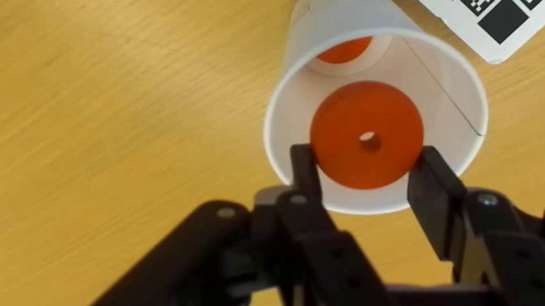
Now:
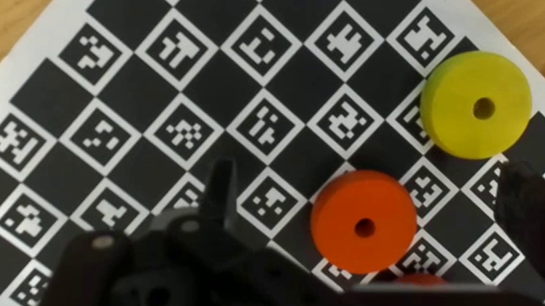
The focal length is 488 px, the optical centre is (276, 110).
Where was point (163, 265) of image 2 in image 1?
on the gripper
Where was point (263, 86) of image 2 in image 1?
out of view
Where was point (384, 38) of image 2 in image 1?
out of view
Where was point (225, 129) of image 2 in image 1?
out of view
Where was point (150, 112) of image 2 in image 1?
out of view
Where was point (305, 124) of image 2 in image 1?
out of view
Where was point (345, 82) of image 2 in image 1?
out of view
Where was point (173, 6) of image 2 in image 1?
out of view
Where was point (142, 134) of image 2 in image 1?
out of view
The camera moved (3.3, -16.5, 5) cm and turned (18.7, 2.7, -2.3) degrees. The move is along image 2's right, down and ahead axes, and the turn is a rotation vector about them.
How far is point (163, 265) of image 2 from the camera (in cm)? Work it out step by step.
In image 1: it moves with the camera, so can't triangulate
Estimated depth ≈ 11.1 cm
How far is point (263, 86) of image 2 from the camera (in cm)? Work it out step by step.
In image 1: out of view, so can't triangulate
Estimated depth ≈ 16.7 cm
